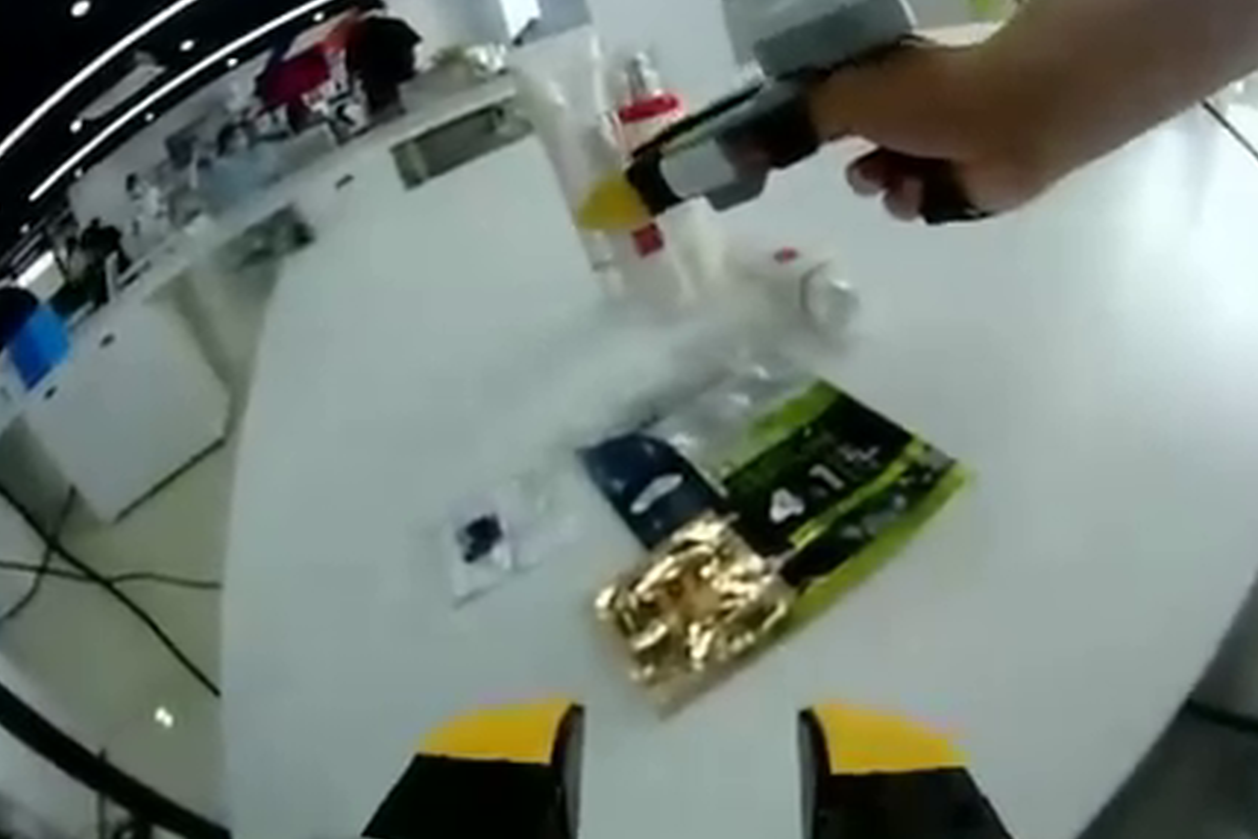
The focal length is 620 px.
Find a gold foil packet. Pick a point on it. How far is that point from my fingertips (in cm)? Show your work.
Where the fingertips would meet: at (684, 662), depth ≈ 12.4 cm
Gold foil packet: at (702, 599), depth ≈ 21.9 cm
Forward = object depth - fingertip depth = 21.9 - 12.4 = 9.5 cm
Right of the fingertips ≈ 0.5 cm
Down from the fingertips ≈ 1.4 cm
Total distance = √(forward² + right² + down²) = √(9.5² + 0.5² + 1.4²) = 9.6 cm
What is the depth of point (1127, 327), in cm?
28.2
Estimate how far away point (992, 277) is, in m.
0.34
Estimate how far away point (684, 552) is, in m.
0.24
